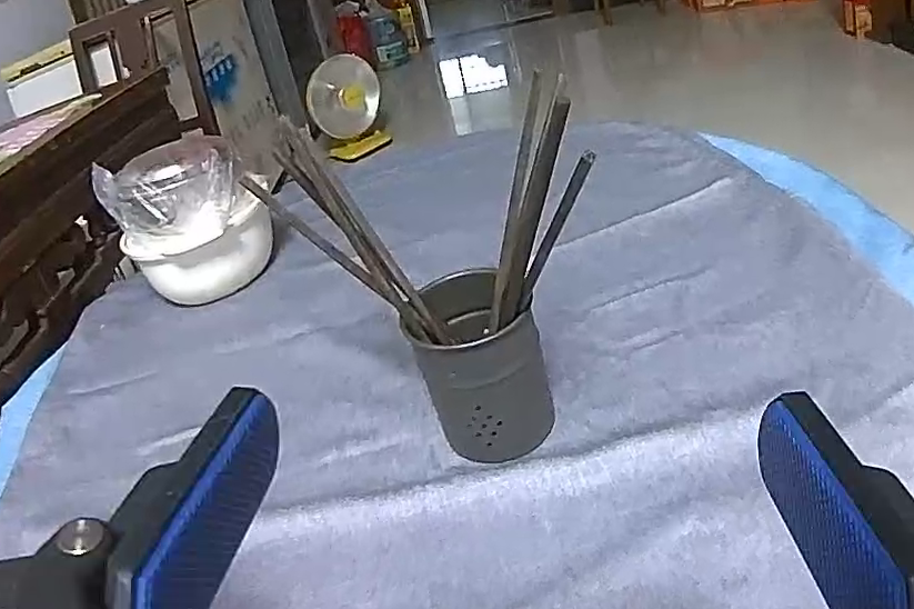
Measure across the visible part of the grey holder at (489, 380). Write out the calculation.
Physical size: about 12.4 cm
Edge pixels: (449, 274), (520, 457)
Size in the image = sqrt((520 - 449)^2 + (457 - 274)^2) = 196 px
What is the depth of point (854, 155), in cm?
193.3
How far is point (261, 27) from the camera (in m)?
2.787
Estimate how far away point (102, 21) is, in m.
1.560
